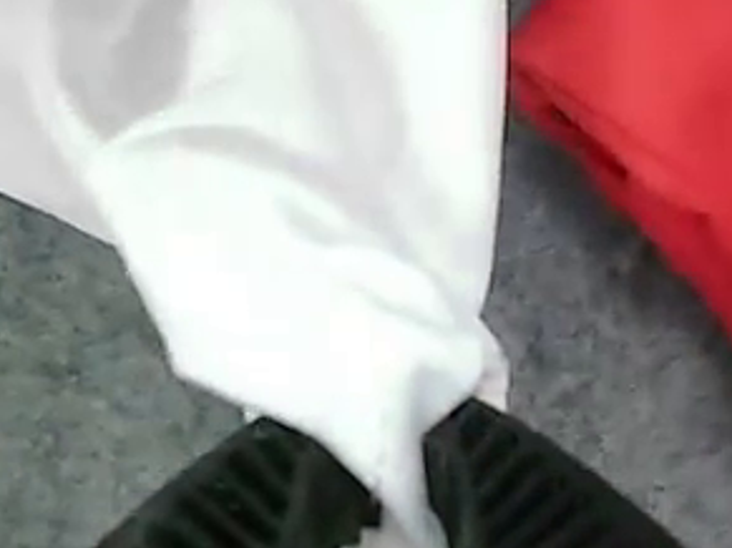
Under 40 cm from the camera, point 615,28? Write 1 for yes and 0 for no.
1
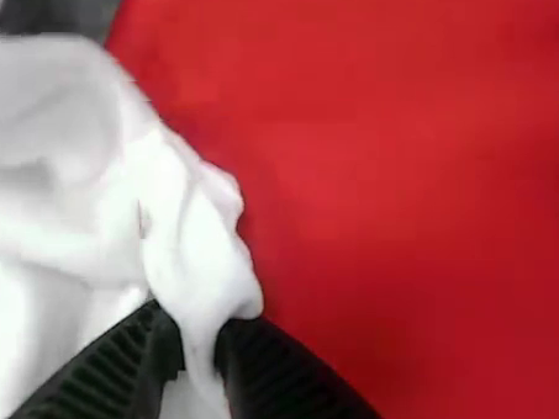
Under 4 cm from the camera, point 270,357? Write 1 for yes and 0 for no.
0
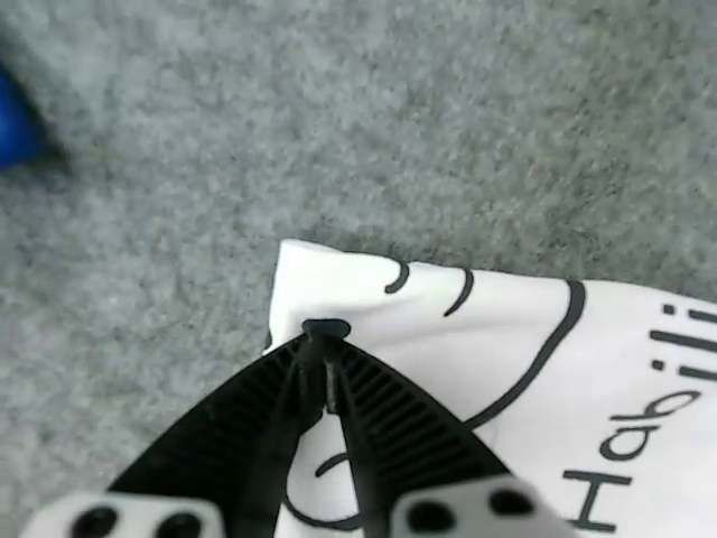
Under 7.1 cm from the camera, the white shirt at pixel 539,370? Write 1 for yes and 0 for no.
0
